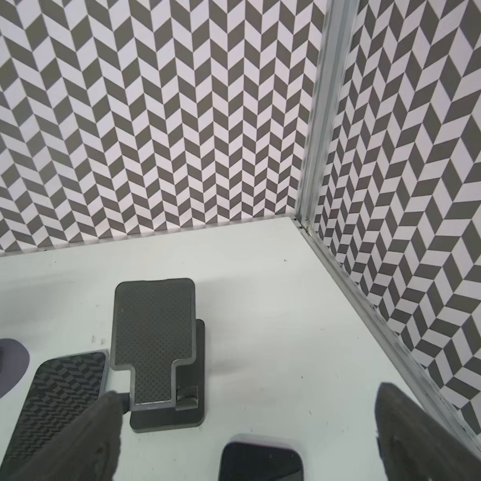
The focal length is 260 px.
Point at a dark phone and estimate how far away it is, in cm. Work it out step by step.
Pixel: (250, 461)
Edges: (221, 461), (301, 461)
Apparent size = 301 - 221 = 80 px
Actual size ≈ 6.9 cm
Distance = focal length * actual size / apparent size = 260 * 6.9 / 80 = 22.4 cm
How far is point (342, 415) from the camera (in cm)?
26.9
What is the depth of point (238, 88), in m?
0.413
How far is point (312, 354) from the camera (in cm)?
31.8
